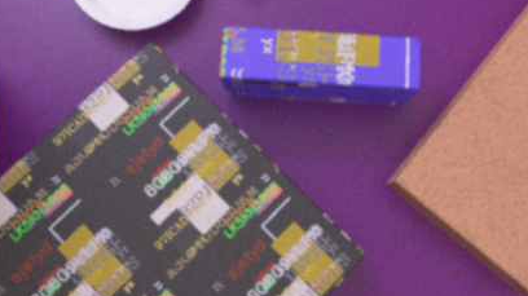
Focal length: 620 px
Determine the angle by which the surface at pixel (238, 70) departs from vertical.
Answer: around 88 degrees
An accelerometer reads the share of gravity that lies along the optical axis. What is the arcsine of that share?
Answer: around 84 degrees
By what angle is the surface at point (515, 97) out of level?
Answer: around 0 degrees
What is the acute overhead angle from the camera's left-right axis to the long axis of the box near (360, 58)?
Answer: around 4 degrees
